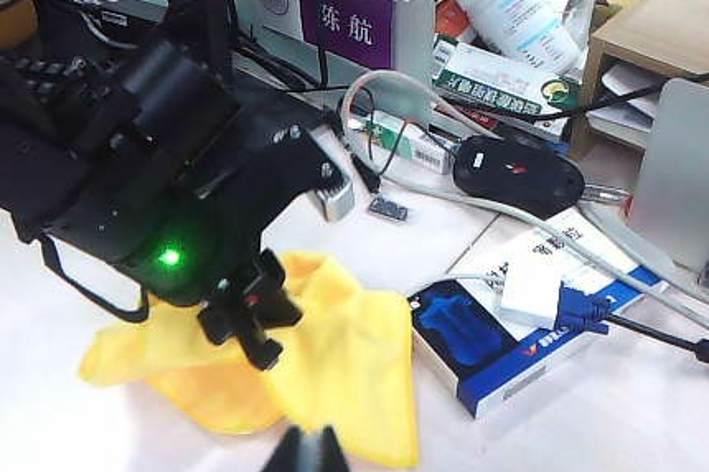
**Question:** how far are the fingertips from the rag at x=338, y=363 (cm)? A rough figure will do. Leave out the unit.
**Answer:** 42

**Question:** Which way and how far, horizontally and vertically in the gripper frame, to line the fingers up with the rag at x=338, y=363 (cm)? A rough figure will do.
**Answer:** left 2 and down 30

